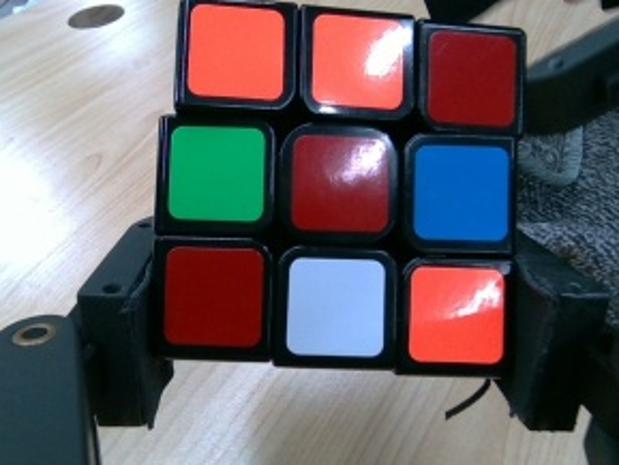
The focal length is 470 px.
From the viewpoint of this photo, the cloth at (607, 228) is 20.3 cm away.
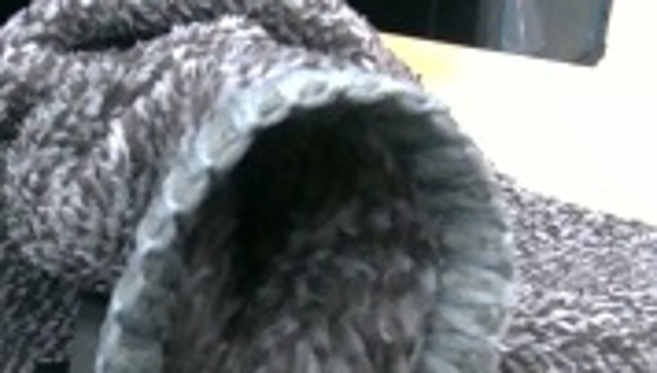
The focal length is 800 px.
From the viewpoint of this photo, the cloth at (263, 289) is 7.6 cm away.
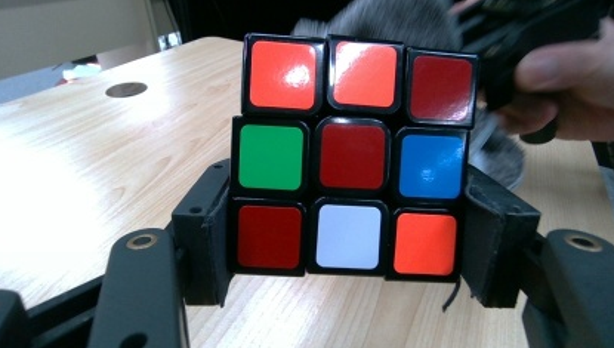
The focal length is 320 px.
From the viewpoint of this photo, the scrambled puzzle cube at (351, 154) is 8.4 cm away.
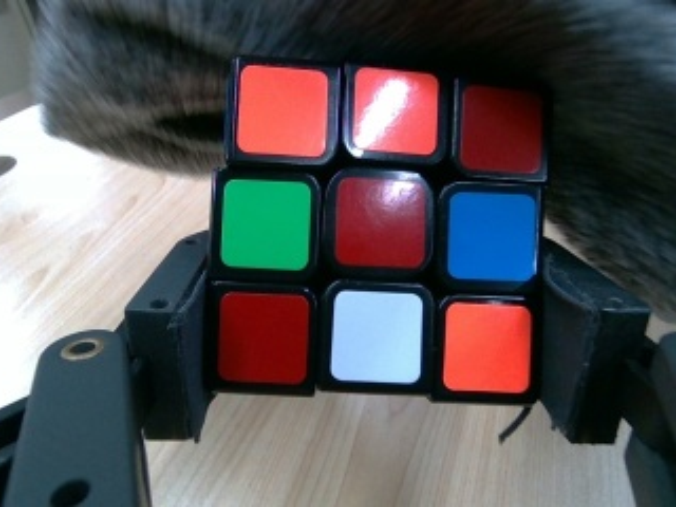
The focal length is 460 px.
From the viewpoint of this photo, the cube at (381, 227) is 8.6 cm away.
